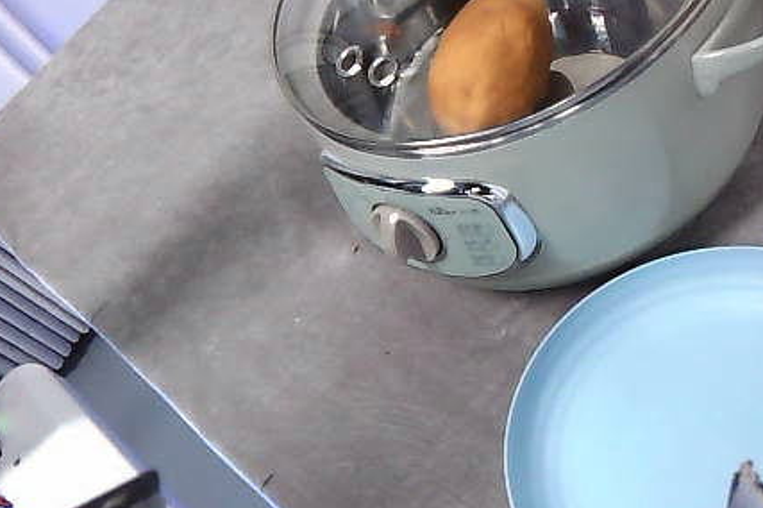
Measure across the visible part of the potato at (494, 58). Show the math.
Physical size ≈ 6.6 cm
Endpoints: (431, 69), (553, 49)
Size in pixels = sqrt((553 - 431)^2 + (69 - 49)^2) = 124 px
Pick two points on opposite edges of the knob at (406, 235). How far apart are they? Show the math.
Physical size ≈ 3.9 cm
Endpoints: (371, 220), (440, 250)
Size in pixels = sqrt((440 - 371)^2 + (250 - 220)^2) = 75 px
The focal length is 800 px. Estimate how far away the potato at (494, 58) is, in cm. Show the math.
Depth = focal length * physical size / size in pixels = 800 * 6.6 / 124 = 42.6 cm
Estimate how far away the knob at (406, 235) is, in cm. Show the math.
Depth = focal length * physical size / size in pixels = 800 * 3.9 / 75 = 41.6 cm
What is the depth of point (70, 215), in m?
0.66
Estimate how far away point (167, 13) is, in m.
0.76
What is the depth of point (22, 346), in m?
1.61
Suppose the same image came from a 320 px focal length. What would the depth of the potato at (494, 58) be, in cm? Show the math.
Depth = focal length * physical size / size in pixels = 320 * 6.6 / 124 = 17.0 cm
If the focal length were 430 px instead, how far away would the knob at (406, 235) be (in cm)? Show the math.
Depth = focal length * physical size / size in pixels = 430 * 3.9 / 75 = 22.4 cm
